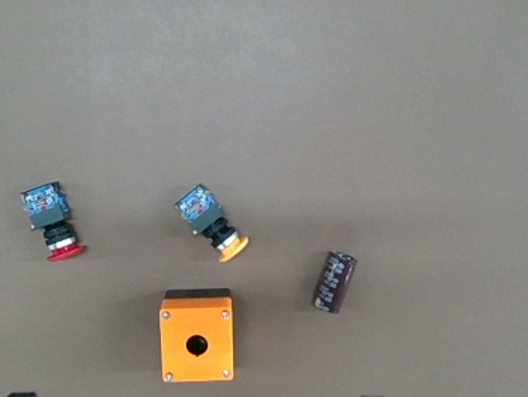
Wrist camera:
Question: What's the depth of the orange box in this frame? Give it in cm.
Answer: Roughly 54.4 centimetres.

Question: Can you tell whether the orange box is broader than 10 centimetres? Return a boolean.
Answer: False

